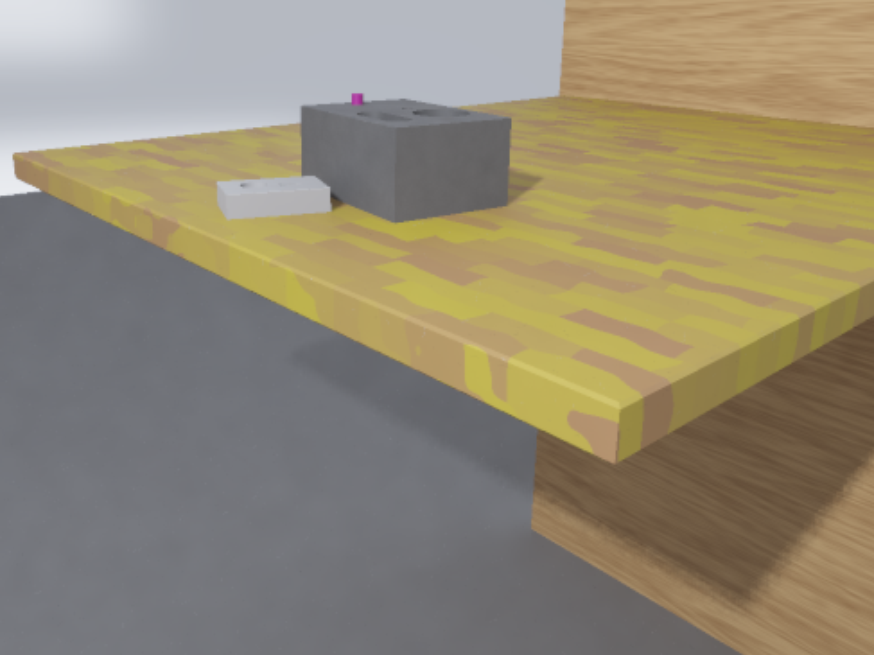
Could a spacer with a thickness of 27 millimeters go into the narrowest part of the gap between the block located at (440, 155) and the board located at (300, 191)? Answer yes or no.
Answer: No.
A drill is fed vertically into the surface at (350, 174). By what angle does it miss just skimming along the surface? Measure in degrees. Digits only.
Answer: 0
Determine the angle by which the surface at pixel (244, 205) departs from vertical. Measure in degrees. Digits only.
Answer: 0
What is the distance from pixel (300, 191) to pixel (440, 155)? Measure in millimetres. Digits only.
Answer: 113
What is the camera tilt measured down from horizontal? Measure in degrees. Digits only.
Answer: 22
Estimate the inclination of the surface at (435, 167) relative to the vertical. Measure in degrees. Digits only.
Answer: 0
